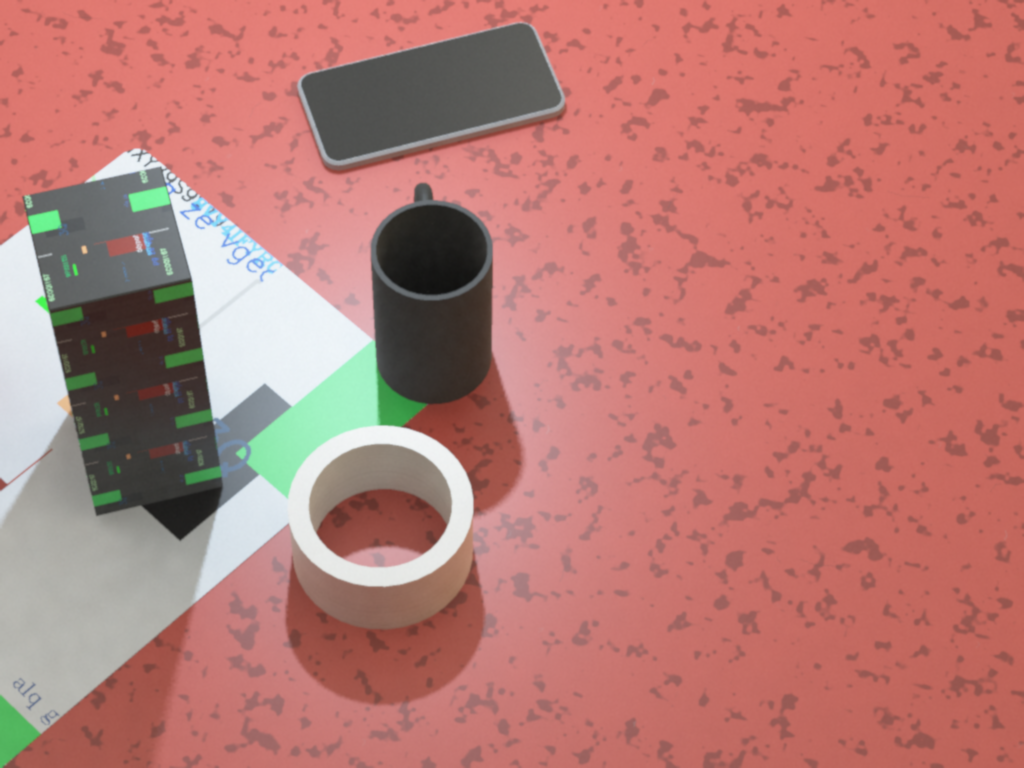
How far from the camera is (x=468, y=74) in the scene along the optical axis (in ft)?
5.404

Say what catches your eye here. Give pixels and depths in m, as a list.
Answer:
- phone (430, 95): 1.638 m

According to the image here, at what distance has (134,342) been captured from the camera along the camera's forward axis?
1.360 metres

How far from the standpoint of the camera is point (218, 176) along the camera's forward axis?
5.292 feet

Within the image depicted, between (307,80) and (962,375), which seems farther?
(307,80)

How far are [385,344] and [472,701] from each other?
0.207 m

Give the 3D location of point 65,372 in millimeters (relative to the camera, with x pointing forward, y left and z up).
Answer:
(1365, 224, 6)

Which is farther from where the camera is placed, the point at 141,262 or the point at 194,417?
the point at 194,417

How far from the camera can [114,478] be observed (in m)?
1.459

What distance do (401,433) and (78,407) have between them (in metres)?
0.177

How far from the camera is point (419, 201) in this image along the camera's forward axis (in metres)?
1.476

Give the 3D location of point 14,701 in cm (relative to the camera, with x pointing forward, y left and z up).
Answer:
(142.5, 26.0, -16.6)

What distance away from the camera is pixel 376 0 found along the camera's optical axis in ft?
5.539

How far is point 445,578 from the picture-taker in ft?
4.702

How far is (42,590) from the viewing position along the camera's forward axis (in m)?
1.461

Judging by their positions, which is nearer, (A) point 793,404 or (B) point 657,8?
(A) point 793,404

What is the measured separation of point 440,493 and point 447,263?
136 mm

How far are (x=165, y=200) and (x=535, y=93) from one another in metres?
0.351
